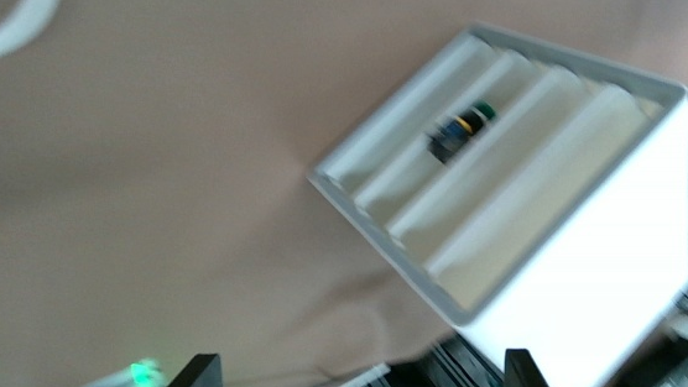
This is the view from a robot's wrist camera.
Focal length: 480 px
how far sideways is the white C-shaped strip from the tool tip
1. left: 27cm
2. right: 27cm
1. left: 27cm

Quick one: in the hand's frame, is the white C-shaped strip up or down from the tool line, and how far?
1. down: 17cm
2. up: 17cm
2. up: 17cm

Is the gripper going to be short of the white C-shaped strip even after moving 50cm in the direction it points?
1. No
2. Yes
1. No

